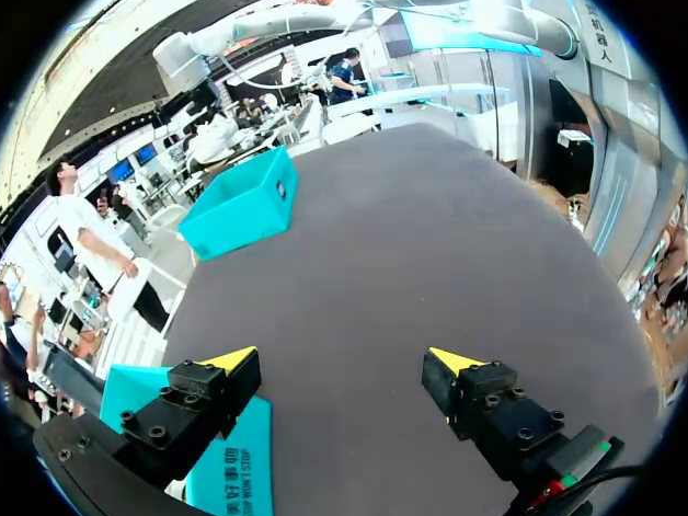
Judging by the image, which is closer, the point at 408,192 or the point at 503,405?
the point at 503,405

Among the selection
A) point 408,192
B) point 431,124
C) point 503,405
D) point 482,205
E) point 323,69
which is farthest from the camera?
point 323,69

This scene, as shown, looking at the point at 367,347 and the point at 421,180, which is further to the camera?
the point at 421,180

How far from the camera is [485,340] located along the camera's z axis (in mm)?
255

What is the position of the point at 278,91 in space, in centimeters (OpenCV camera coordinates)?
(-158.8, -410.3, 446.0)

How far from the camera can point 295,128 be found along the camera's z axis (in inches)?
94.95

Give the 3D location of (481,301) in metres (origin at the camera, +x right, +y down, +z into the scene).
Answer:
(0.203, 0.064, 0.296)

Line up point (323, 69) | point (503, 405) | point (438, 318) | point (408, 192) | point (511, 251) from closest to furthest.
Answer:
1. point (503, 405)
2. point (438, 318)
3. point (511, 251)
4. point (408, 192)
5. point (323, 69)

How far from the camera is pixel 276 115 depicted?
3829 mm

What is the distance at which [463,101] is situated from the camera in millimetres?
3113

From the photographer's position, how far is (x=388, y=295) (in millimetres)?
357

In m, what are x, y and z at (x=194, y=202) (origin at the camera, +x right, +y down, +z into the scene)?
(-1.659, -0.632, 2.141)

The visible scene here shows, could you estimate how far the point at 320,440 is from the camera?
0.23 meters

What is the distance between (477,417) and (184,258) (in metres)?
3.25

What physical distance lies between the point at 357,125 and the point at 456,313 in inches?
60.16

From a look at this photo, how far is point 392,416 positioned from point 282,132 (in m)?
2.79

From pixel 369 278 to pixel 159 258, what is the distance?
3967 mm

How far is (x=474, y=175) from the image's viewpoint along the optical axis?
521mm

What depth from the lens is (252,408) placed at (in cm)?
23.6

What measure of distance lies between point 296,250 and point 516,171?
222.8 cm

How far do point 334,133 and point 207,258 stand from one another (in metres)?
1.16

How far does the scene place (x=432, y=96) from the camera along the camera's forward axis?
5.603 ft

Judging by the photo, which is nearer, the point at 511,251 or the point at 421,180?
the point at 511,251
